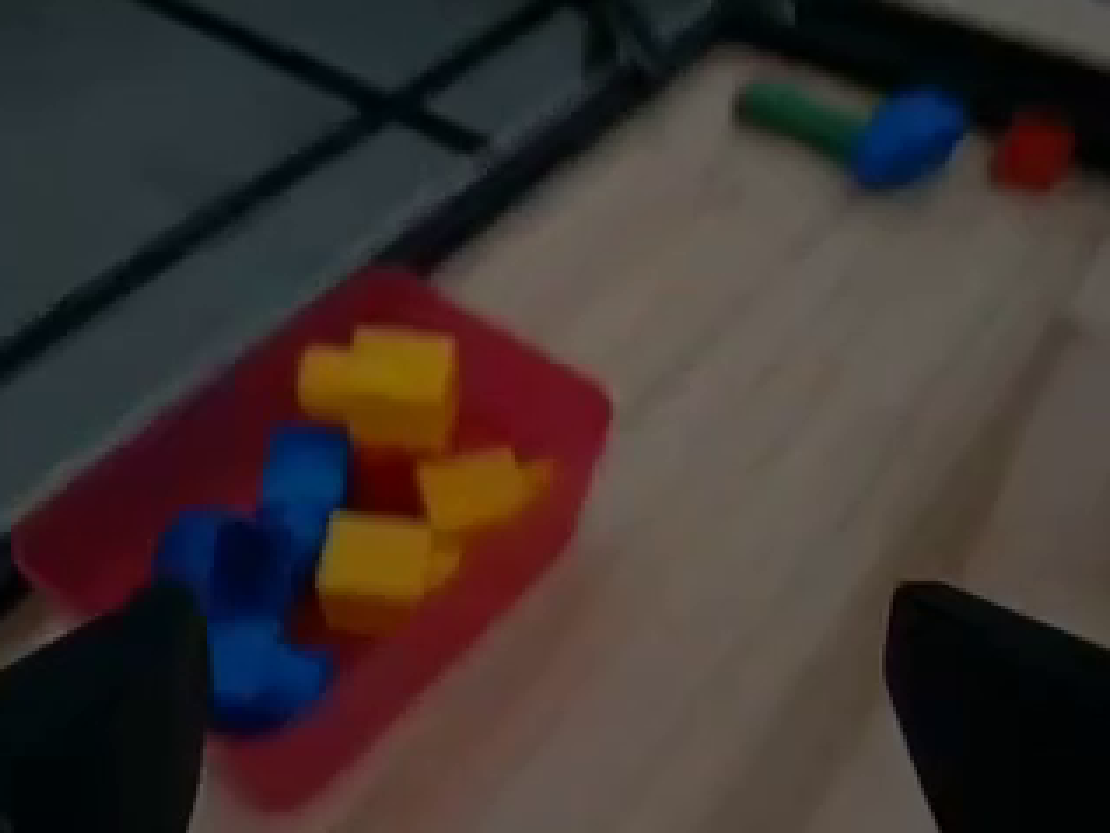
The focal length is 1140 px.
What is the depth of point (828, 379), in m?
0.500
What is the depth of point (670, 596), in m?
0.428
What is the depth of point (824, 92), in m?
0.653
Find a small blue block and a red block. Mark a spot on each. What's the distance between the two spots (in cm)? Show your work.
Small blue block: at (915, 131), depth: about 57.6 cm
Red block: at (1031, 169), depth: about 57.7 cm
Offset in the image plane: about 6.3 cm
Depth offset = 57.7 - 57.6 = 0.1 cm
Distance = sqrt(offset in the image plane^2 + depth offset^2) = sqrt(6.3^2 + 0.1^2) = 6.3 cm
